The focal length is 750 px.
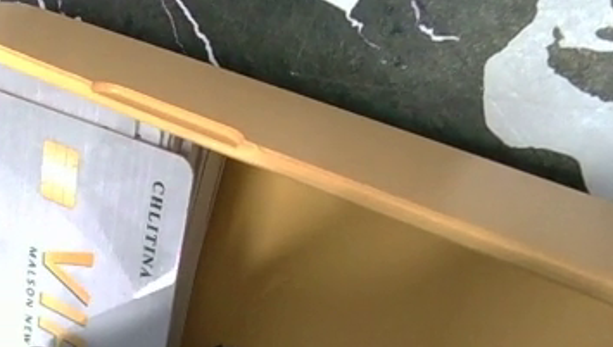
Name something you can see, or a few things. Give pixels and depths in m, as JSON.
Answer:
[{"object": "tan oval plastic tray", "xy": [470, 321], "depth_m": 0.131}]

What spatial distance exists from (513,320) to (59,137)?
83 millimetres

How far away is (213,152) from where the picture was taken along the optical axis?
12.7cm

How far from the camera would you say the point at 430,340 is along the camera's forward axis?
0.14 m

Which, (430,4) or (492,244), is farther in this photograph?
(430,4)

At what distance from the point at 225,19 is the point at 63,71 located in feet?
0.14

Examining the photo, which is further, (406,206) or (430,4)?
(430,4)

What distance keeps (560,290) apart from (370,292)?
0.03 meters

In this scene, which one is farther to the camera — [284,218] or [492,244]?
[284,218]

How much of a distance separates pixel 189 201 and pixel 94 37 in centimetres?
3.7

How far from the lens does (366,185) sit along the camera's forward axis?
92 millimetres

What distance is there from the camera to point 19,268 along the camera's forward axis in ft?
0.46

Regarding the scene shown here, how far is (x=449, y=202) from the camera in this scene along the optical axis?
9.5 centimetres

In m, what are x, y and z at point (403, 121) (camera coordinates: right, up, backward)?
(0.016, 0.008, -0.134)

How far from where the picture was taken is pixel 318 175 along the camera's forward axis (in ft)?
0.31

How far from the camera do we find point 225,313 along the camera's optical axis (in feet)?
0.49

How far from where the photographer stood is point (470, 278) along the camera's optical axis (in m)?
0.13

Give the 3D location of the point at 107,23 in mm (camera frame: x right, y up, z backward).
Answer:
(-41, 31, -156)
